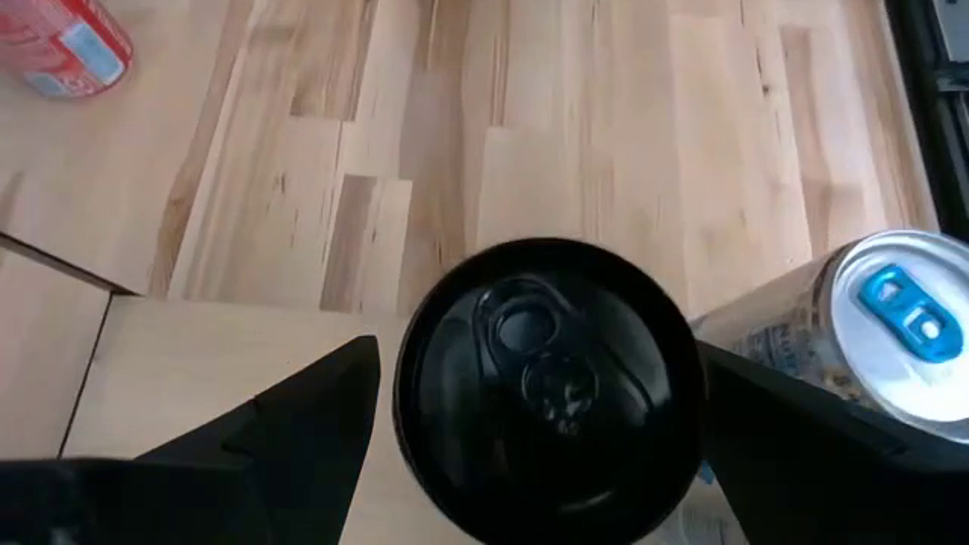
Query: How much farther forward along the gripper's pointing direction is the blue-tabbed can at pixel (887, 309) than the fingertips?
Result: about 1.2 centimeters
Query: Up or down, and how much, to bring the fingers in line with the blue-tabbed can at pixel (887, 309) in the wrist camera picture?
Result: up by 0.6 centimeters
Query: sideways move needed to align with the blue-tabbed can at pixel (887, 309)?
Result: right by 8.5 centimeters
